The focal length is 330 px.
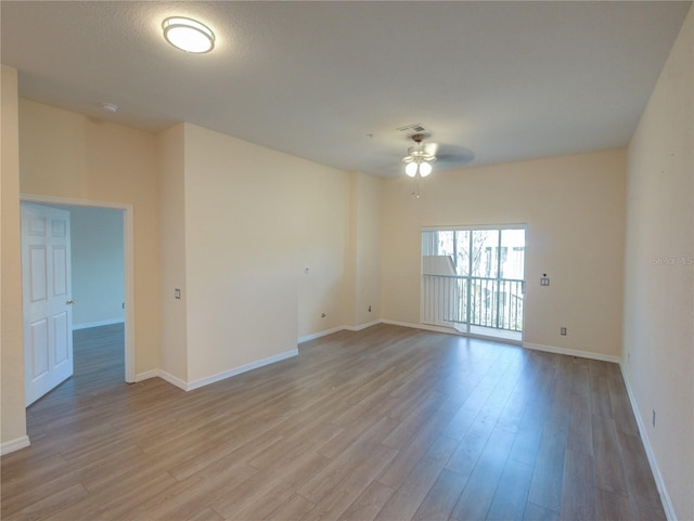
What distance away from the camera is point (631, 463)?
2406 mm

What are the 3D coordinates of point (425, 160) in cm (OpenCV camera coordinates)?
(100, -127, 417)

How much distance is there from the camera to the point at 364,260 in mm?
6301

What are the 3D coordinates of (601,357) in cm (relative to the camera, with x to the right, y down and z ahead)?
(357, 137, 461)

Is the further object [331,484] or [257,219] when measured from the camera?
[257,219]

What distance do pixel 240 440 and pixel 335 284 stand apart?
3.56 m

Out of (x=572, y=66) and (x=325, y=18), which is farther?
(x=572, y=66)

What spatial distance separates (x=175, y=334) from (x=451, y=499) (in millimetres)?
3187

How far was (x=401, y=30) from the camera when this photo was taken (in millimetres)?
2014

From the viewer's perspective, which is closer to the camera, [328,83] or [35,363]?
[328,83]

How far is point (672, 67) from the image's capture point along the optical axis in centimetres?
215

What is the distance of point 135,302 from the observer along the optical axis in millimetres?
3775

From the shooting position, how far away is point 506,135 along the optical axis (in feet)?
12.9

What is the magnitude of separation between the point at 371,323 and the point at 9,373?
511 cm

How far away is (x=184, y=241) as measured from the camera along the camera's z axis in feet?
11.7

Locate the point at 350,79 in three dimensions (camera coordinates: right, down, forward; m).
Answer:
(0.03, -1.44, 2.62)

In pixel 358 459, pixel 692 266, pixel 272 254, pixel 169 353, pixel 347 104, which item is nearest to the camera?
pixel 692 266

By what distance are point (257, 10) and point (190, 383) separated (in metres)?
3.50

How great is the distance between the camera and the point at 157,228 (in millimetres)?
3928

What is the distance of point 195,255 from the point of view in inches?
144

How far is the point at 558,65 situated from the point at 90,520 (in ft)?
13.8

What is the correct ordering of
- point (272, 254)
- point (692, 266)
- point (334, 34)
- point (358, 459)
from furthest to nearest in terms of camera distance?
point (272, 254)
point (358, 459)
point (334, 34)
point (692, 266)

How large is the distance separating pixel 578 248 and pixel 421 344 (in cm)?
270
